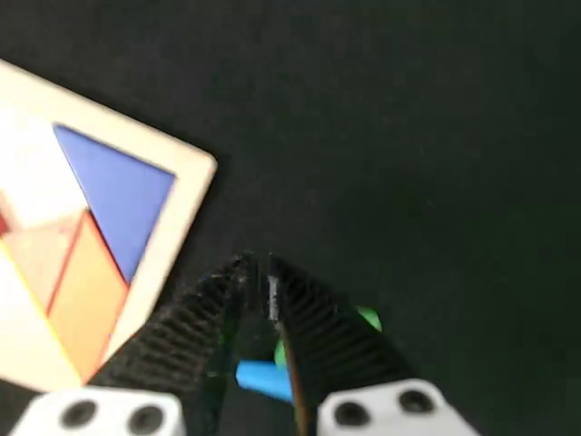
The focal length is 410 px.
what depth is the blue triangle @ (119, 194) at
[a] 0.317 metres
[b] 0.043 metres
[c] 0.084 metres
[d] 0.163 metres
[d] 0.163 metres
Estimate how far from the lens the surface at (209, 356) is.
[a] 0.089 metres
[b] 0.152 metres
[a] 0.089 metres
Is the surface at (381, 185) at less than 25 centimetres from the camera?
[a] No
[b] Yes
[b] Yes
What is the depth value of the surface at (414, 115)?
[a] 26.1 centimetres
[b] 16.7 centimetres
[b] 16.7 centimetres
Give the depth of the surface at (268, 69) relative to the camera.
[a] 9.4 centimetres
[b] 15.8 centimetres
[b] 15.8 centimetres
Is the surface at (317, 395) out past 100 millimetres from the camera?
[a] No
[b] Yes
[a] No
